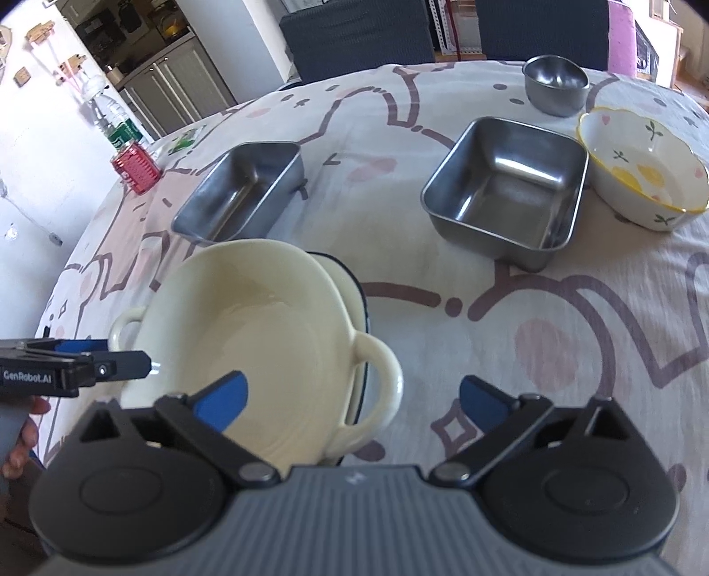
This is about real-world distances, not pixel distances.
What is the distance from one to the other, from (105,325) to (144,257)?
10.8cm

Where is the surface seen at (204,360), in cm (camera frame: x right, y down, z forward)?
(-11.7, 4.5, 23.5)

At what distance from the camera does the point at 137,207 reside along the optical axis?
1.559 ft

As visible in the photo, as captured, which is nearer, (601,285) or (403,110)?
(601,285)

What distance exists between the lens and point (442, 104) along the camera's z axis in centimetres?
35.5

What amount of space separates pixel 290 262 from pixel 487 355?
0.463 ft

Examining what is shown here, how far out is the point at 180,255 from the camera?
1.164 feet

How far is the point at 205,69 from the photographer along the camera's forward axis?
1772 millimetres

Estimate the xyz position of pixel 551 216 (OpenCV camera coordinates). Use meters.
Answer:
(0.166, -0.072, 0.236)

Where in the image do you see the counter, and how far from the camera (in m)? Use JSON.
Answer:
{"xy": [576, 354], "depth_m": 0.181}

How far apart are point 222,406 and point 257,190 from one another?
0.315 m

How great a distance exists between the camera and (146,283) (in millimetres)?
351

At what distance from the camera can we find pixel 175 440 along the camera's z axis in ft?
0.231

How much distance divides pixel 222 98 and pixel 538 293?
2649 mm

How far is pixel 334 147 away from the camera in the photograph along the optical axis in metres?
0.364

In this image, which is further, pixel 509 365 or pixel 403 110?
pixel 403 110

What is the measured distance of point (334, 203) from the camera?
12.30 inches

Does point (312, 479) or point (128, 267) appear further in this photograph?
point (128, 267)
